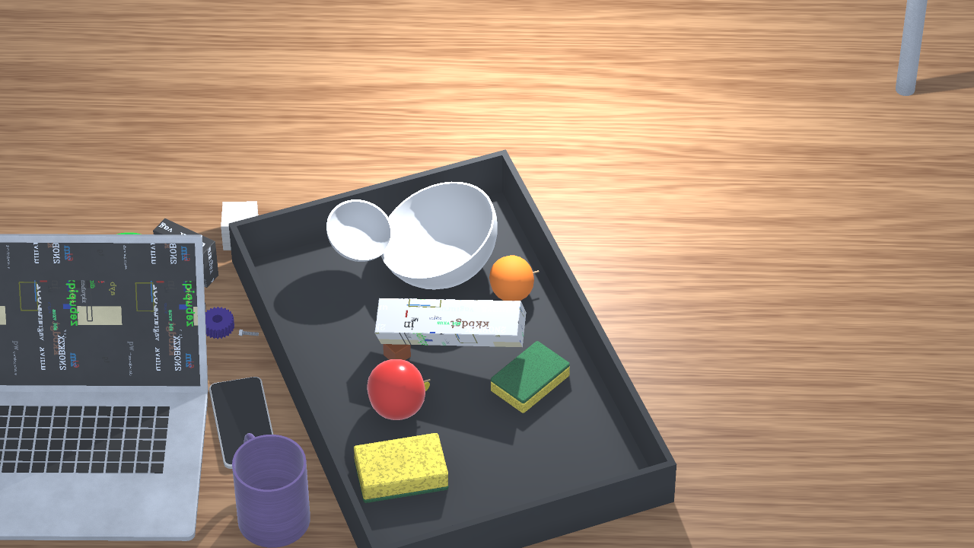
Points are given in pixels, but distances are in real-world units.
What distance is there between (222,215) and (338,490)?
504mm

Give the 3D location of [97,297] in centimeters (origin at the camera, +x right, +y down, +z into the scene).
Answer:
(-50.3, 3.0, 388.2)

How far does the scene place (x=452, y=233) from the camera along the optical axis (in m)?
4.112

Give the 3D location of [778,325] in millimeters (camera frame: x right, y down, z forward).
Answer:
(390, 69, 4027)

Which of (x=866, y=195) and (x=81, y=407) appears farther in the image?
(x=866, y=195)

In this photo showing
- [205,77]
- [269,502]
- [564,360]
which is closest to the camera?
[269,502]

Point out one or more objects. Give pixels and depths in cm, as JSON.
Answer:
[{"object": "bowl", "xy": [441, 235], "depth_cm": 411.5}, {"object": "gear", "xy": [219, 323], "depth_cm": 401.0}]

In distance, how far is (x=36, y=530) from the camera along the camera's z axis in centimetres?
377.7

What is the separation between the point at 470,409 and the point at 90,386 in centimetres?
49.7

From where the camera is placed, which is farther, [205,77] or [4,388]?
[205,77]

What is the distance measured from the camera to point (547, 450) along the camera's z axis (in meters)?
3.876

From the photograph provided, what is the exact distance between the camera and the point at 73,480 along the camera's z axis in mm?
3832

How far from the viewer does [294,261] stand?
4105mm

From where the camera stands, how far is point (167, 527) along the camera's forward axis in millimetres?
3780

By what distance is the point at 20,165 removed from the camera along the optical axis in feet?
13.902

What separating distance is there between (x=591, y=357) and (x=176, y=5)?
0.924 metres

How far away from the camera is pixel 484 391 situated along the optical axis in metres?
3.945

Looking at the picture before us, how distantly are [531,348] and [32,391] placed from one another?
656 mm
